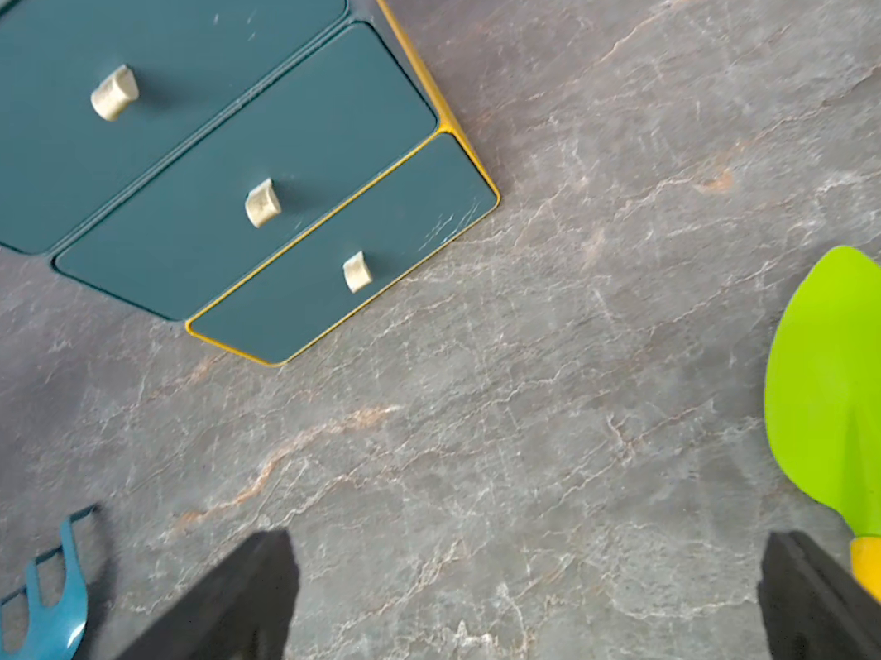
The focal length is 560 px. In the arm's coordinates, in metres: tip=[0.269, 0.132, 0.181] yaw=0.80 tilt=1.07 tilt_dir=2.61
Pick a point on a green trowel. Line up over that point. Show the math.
Green trowel: pixel (866, 395)
Where the gripper would land: (687, 606)
Error right in the picture ≈ 0.084 m
Error up in the picture ≈ 0.069 m
Picture right, in the arm's axes = (cos(yaw), sin(yaw)) = (cos(0.80), sin(0.80)) = (0.697, 0.717)
Picture up, in the arm's axes = (-sin(yaw), cos(yaw)) = (-0.717, 0.697)
Move = error right × picture right + error up × picture up = 0.084 × (0.697, 0.717) + 0.069 × (-0.717, 0.697) = (0.009, 0.108) m
Goal = tip + move = (0.269, 0.132) + (0.009, 0.108) = (0.278, 0.240) m
Distance to move = √(0.009² + 0.108²) = 0.108 m
Lined up already (within 0.02 m)? 0.108 ≥ 0.02, so no
